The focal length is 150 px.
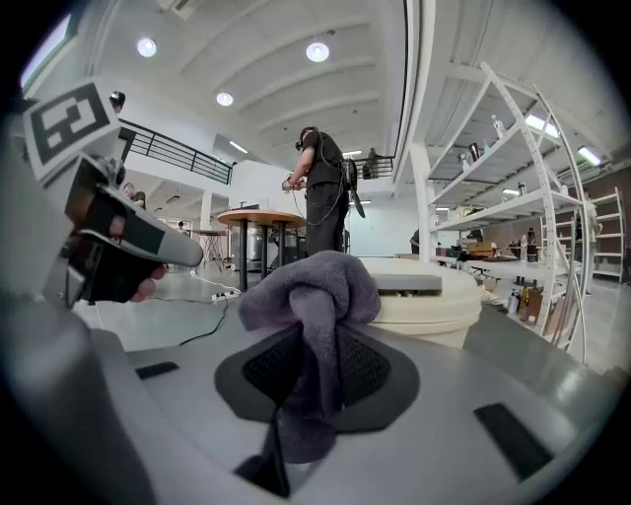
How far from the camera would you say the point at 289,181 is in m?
1.24

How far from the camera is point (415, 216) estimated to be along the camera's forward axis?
5052mm

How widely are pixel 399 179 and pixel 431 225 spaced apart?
2.37 metres

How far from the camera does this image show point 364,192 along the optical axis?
480.9 cm

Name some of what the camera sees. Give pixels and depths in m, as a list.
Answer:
- cloth (313, 296): 0.096 m

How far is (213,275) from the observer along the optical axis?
2.05m

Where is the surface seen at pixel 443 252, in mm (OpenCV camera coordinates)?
(1753, 72, 1698)

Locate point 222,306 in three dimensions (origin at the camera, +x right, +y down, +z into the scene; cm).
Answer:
(-70.5, 43.7, 96.3)

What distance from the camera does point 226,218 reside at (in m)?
1.31

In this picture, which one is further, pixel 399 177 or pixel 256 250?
pixel 399 177

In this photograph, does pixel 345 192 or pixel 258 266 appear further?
pixel 258 266

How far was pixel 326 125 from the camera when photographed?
5.30 meters

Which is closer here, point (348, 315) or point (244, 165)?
point (348, 315)

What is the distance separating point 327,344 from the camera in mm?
89

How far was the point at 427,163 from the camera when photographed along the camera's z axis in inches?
80.39

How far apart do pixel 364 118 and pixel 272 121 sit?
3751mm

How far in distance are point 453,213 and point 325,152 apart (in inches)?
68.27

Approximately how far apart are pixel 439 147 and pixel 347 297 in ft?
13.10
